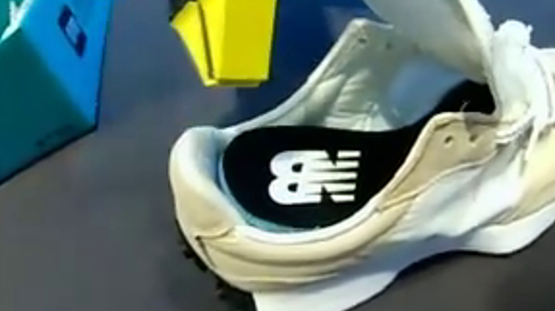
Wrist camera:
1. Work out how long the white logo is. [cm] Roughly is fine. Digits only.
4
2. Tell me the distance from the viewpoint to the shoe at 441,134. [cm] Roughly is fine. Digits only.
15
